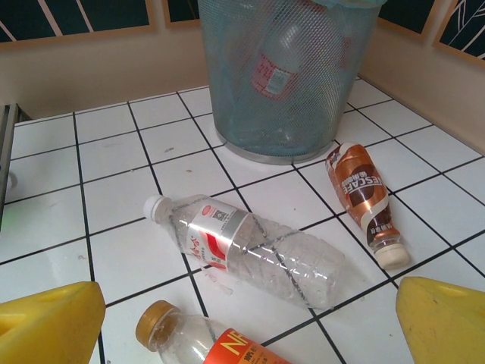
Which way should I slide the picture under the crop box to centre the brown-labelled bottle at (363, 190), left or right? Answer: Left.
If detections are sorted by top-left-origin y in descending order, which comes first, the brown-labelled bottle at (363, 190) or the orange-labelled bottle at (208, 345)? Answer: The orange-labelled bottle.
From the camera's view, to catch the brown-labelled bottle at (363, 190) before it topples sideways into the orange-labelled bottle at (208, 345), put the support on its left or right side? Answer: Left.
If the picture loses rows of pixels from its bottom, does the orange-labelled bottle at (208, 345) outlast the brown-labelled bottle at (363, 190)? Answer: No.
